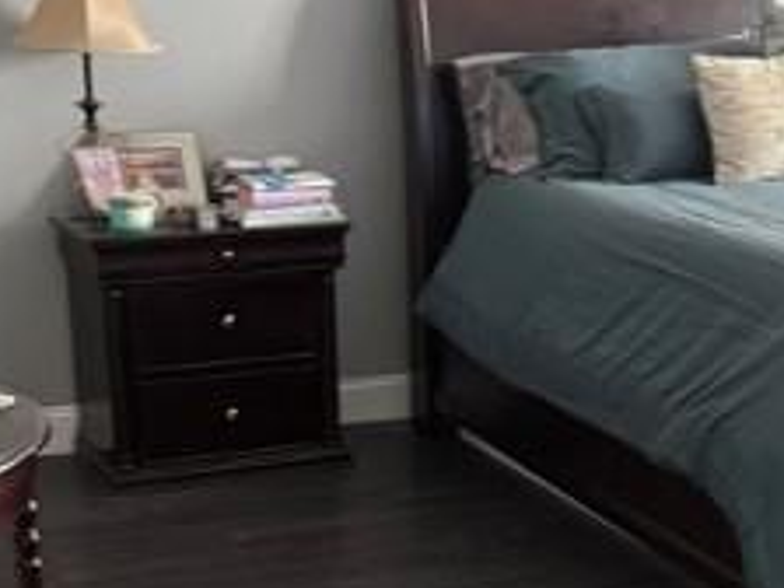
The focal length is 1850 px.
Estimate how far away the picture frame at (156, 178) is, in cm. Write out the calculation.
Opposite edges: (96, 148), (200, 148)
Actual size ≈ 27.6 cm
Size in pixels = 200 - 96 = 104 px
Distance = focal length · actual size / size in pixels = 1850 · 27.6 / 104 = 491.0 cm
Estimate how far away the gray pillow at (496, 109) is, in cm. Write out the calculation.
Opposite edges: (487, 54), (507, 175)
Actual size ≈ 32.9 cm
Size in pixels = √((507 - 487)² + (175 - 54)²) = 123 px
Distance = focal length · actual size / size in pixels = 1850 · 32.9 / 123 = 494.8 cm
